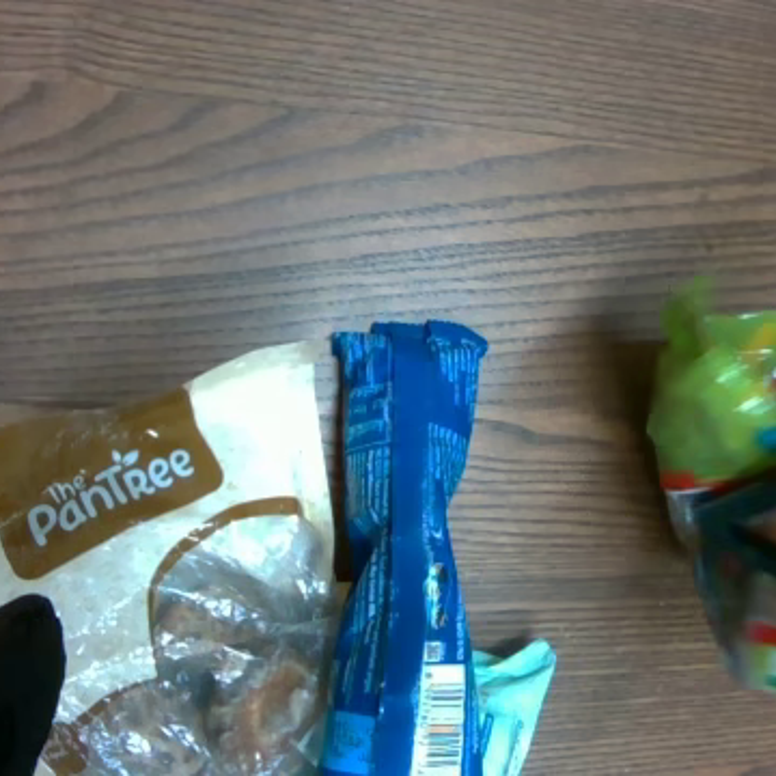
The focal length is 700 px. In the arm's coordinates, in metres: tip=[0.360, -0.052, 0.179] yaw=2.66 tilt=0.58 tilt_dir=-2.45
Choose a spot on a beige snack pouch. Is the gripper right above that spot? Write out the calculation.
Beige snack pouch: pixel (143, 509)
Where the gripper would land: (306, 516)
Gap right in the picture ≈ -0.054 m
Gap up in the picture ≈ 0.004 m
Picture right, in the arm's axes = (cos(yaw), sin(yaw)) = (cos(2.66), sin(2.66)) = (-0.886, 0.463)
Picture up, in the arm's axes = (-sin(yaw), cos(yaw)) = (-0.463, -0.886)
Move = gap right × picture right + gap up × picture up = -0.054 × (-0.886, 0.463) + 0.004 × (-0.463, -0.886) = (0.046, -0.029) m
New position = tip + move = (0.360, -0.052) + (0.046, -0.029) = (0.406, -0.081) m
Length of the move = √(0.046² + (-0.029)²) = 0.054 m
Lined up (within 0.02 m)? 0.054 ≥ 0.02, so no
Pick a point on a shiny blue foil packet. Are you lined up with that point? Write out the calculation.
Shiny blue foil packet: pixel (402, 712)
Where the gripper would land: (306, 516)
Gap right in the picture ≈ 0.029 m
Gap up in the picture ≈ -0.059 m
Picture right, in the arm's axes = (cos(yaw), sin(yaw)) = (cos(2.66), sin(2.66)) = (-0.886, 0.463)
Picture up, in the arm's axes = (-sin(yaw), cos(yaw)) = (-0.463, -0.886)
Move = gap right × picture right + gap up × picture up = 0.029 × (-0.886, 0.463) + (-0.059) × (-0.463, -0.886) = (0.002, 0.066) m
New position = tip + move = (0.360, -0.052) + (0.002, 0.066) = (0.362, 0.014) m
Length of the move = √(0.002² + 0.066²) = 0.066 m
Lined up (within 0.02 m)? 0.066 ≥ 0.02, so no
